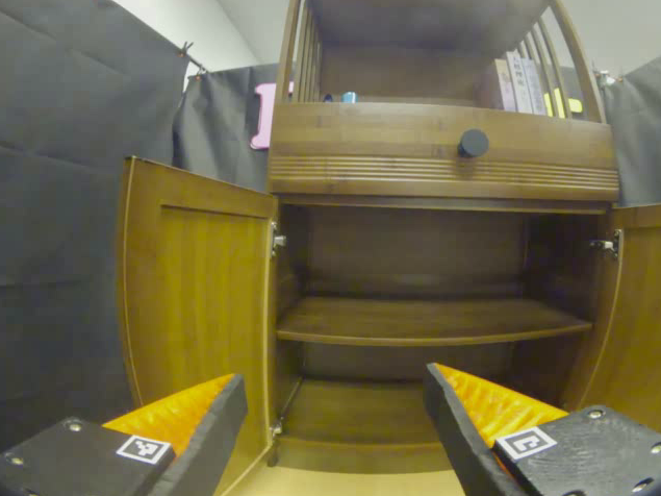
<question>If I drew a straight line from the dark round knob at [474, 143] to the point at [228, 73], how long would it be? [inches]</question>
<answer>around 16.4 in</answer>
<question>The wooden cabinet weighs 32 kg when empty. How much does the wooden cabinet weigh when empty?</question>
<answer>The wooden cabinet weighs 32 kg when empty.</answer>
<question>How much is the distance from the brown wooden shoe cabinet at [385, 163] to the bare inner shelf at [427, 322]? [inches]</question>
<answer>around 4.2 in</answer>
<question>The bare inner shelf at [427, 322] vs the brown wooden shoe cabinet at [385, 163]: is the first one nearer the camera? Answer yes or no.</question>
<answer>no</answer>
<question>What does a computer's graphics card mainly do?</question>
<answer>Renders images for the display</answer>
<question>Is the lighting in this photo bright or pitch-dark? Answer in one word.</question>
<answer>Bright</answer>
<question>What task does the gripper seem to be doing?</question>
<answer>Opening or closing a cabinet</answer>
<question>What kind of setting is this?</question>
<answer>Indoors, with dark curtains hung around</answer>
